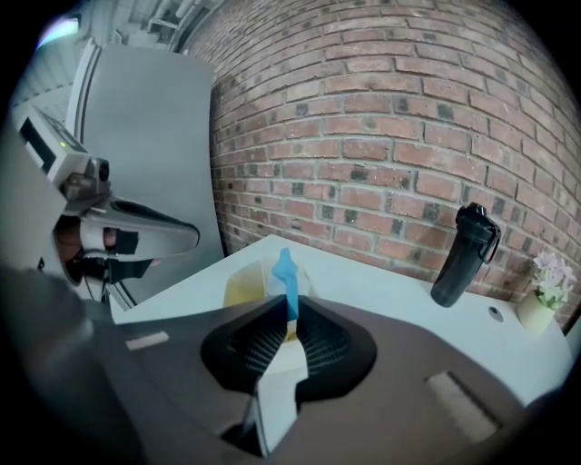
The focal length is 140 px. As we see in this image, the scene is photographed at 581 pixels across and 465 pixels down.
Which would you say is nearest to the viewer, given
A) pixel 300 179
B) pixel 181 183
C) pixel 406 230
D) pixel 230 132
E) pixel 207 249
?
pixel 406 230

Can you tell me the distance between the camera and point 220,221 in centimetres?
73.7

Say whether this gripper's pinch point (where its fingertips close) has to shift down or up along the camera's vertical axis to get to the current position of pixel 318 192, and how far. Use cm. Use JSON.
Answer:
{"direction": "up", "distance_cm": 15.8}

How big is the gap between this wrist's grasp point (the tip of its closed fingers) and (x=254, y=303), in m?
0.026

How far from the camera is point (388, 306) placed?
0.213 metres

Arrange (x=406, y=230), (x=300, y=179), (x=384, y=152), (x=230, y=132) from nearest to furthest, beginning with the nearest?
(x=384, y=152), (x=406, y=230), (x=300, y=179), (x=230, y=132)

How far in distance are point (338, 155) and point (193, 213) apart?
0.584 m

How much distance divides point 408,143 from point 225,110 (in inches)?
26.90

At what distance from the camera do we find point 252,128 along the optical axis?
0.414 m

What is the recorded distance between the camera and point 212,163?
0.611 meters

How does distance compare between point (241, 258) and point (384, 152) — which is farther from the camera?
point (241, 258)

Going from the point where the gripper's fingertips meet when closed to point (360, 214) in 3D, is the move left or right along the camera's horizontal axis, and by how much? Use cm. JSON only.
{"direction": "right", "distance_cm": 18.1}

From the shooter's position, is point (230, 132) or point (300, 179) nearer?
point (300, 179)

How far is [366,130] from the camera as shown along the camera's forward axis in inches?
9.99

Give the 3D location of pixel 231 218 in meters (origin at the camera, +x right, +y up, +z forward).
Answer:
(-0.306, 0.057, 0.654)

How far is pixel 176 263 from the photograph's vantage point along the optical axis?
0.480 m

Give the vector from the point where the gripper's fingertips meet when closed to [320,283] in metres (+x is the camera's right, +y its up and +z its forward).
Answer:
(0.067, -0.064, 0.175)

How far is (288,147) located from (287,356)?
47.5cm

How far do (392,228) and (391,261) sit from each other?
0.093 meters

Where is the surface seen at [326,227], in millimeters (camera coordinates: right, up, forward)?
(98, 7, 395)

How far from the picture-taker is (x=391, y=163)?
0.827 feet

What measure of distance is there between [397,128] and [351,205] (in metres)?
0.214

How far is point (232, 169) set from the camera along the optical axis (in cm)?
53.8

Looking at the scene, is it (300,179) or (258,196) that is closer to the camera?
(300,179)

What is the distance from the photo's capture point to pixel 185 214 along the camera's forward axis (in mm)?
481

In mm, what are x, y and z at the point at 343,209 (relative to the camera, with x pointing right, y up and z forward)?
(135, 54, 350)

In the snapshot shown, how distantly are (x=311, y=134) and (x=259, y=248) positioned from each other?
35.7 cm
